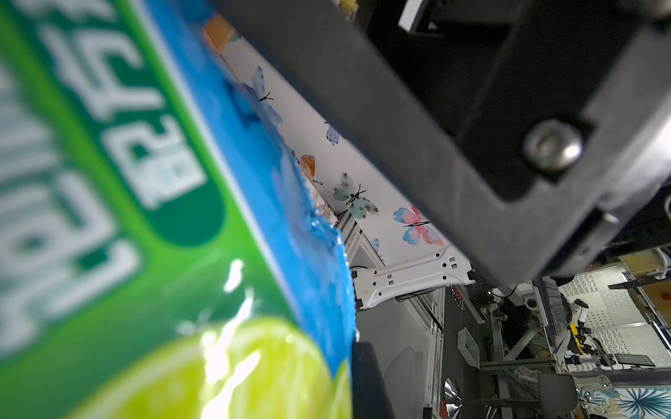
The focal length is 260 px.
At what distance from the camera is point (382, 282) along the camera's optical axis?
1.506 ft

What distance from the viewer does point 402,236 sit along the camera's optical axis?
80.6 cm

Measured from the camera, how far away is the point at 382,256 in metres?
0.88

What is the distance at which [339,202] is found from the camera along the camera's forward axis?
0.82 meters

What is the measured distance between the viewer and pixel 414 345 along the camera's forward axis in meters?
0.83

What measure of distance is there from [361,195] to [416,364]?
0.52m

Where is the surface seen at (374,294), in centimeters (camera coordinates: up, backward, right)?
(-14.0, -45.9, 7.1)

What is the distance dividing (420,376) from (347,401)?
2.885ft

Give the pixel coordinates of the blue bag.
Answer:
[133, 211]

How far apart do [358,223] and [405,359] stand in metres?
0.40

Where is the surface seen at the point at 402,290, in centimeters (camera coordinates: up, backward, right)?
(-12.9, -44.3, 11.6)

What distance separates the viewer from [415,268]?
1.450ft

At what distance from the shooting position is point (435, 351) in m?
0.92

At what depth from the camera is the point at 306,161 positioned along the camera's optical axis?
79.2 cm
